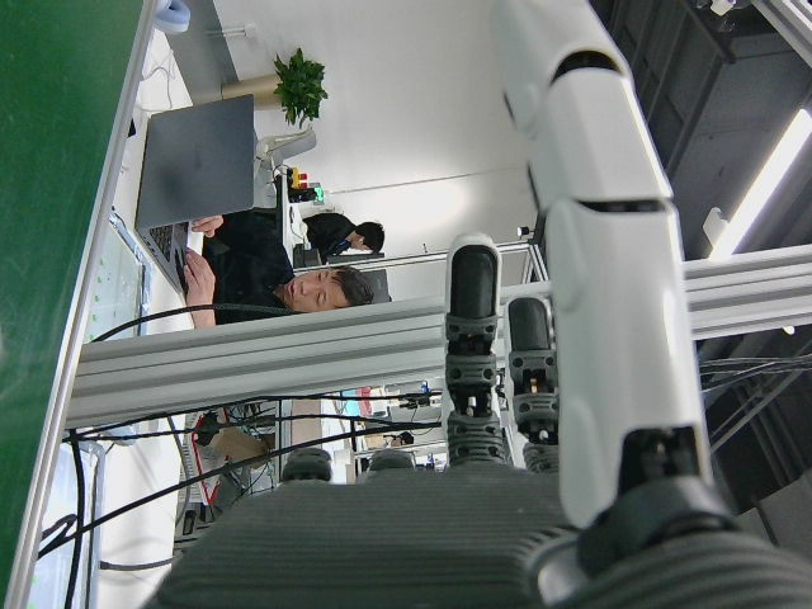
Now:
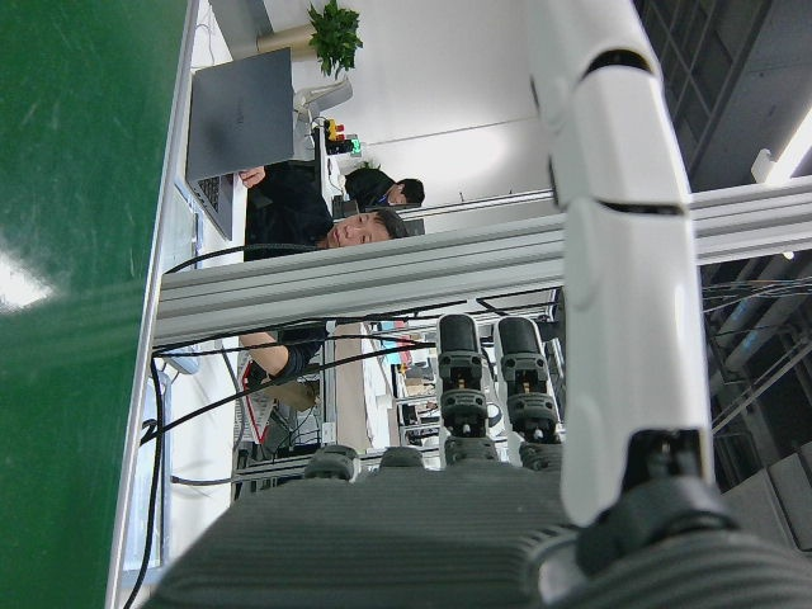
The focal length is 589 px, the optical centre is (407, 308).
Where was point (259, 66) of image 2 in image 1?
[220, 112]
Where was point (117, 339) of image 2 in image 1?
[3, 448]
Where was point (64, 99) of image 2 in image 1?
out of view
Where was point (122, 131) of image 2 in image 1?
[32, 182]
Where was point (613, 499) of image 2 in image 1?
on the gripper
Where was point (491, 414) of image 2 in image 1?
hidden
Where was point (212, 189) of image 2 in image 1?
[164, 238]
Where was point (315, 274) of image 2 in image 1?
[269, 345]
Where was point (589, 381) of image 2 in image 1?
on the gripper
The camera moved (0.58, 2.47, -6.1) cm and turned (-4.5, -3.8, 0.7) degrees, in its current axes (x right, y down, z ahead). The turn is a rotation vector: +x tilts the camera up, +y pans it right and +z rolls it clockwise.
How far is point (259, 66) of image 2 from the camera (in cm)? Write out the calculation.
In image 1: (220, 112)
Lens distortion: small
Without the rotation = (220, 112) rotated by (4.5, 3.8, -0.7) degrees = (255, 66)
Shift in x = 255 − 259 = -4 px, too small to triangulate
Depth ≈ 127.3 cm
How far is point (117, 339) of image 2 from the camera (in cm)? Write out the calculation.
In image 1: (3, 448)
Lens distortion: small
Without the rotation = (3, 448) rotated by (4.5, 3.8, -0.7) degrees = (65, 400)
Shift in y = 400 − 339 = 61 px
Pixels from centre = 400 − 308 = 92 px
Depth = (focal length × move down − pixels from centre × move ahead) ÷ shift = (589 × 2.47 − 92 × (-6.1)) ÷ 61 = (1454.83 − (-561.2)) ÷ 61 = 2016.03 ÷ 61 = 33.0 cm
